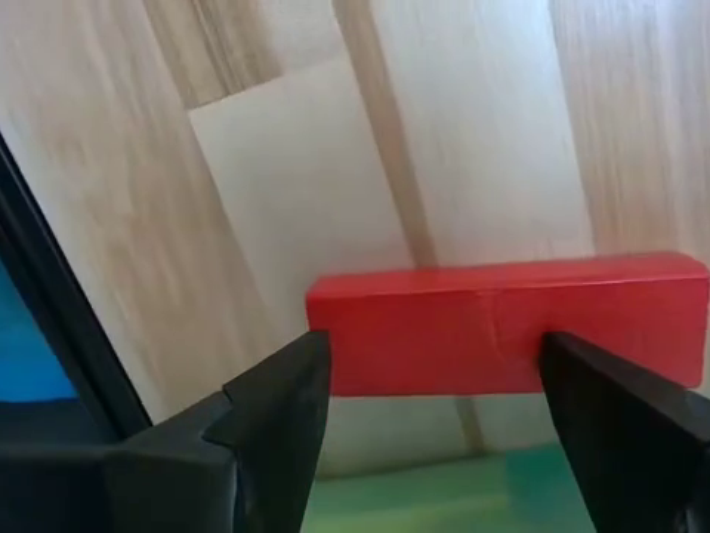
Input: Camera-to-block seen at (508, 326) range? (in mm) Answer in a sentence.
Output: Its depth is about 104 millimeters.
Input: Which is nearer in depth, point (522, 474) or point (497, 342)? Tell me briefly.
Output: point (497, 342)
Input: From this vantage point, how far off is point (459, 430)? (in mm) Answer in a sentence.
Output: That's 133 millimeters.
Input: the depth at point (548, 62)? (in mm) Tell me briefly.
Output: Approximately 96 millimeters.
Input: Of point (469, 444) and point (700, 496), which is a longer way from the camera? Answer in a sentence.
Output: Point (469, 444) is the more distant one.
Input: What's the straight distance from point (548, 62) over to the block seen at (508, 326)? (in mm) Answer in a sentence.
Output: They're about 57 millimeters apart.
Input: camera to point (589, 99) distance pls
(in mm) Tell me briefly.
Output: Roughly 96 millimeters.
